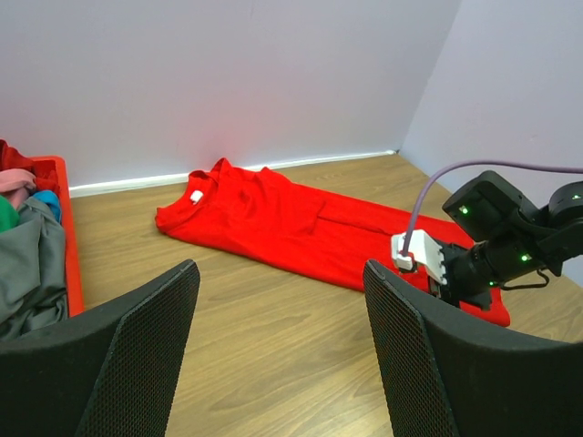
So how far away from us is the surface at (458,370) in this picture?
(1) 13.6cm
(2) 6.6cm
(3) 3.2cm
(4) 28.3cm

(2)

How far does the camera sit from the surface at (100,268)?
(1) 53.0cm
(2) 27.7cm
(3) 7.5cm
(4) 14.4cm

(1)

Now determine: the surface at (474,399) or the surface at (115,167), which is farther from the camera?
(1) the surface at (474,399)
(2) the surface at (115,167)

(2)

What distance is the surface at (261,395) from the camera at?
(1) 42.9cm
(2) 20.6cm
(3) 9.9cm
(4) 4.8cm

(1)

camera to the surface at (440,231) distance pls
(1) 76.9cm
(2) 39.2cm
(3) 150.8cm

(1)

Report the depth value at the surface at (131,222).
(1) 120.5cm
(2) 61.8cm
(3) 234.9cm

(2)

Distance between the surface at (131,222) and the surface at (100,268) please
(1) 1.1cm
(2) 5.2cm
(3) 2.4cm
(4) 11.1cm

(4)

